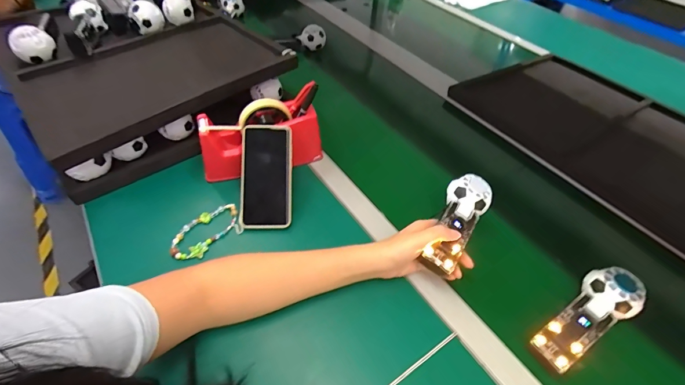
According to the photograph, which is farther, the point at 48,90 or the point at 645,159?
the point at 645,159

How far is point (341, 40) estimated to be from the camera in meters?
1.406

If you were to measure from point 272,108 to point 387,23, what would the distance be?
4.407 feet

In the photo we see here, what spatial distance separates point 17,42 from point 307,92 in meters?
0.529

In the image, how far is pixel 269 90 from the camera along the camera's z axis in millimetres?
669

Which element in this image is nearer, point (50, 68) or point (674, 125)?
point (50, 68)

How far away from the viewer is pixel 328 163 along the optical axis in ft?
2.100

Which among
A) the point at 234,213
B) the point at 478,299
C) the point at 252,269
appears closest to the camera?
the point at 252,269

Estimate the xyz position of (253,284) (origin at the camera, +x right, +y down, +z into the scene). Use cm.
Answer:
(-10.5, 10.9, 39.7)

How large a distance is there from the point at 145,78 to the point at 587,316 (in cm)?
87.0

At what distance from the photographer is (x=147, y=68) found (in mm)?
710

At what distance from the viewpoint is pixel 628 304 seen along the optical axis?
41.8 centimetres

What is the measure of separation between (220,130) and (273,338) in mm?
330

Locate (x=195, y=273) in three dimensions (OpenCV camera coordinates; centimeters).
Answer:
(-16.8, 9.3, 38.3)

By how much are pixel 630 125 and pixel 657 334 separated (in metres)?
0.505

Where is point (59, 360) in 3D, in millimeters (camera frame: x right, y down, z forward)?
(-165, 98, 196)

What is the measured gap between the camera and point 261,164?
531 millimetres

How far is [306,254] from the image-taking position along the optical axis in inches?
16.63

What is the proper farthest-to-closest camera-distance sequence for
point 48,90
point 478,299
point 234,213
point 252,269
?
point 48,90 → point 478,299 → point 234,213 → point 252,269

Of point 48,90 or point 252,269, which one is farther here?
point 48,90

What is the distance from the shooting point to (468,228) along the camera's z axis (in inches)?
17.85

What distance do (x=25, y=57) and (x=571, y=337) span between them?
3.203ft

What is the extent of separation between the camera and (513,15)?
1.400m
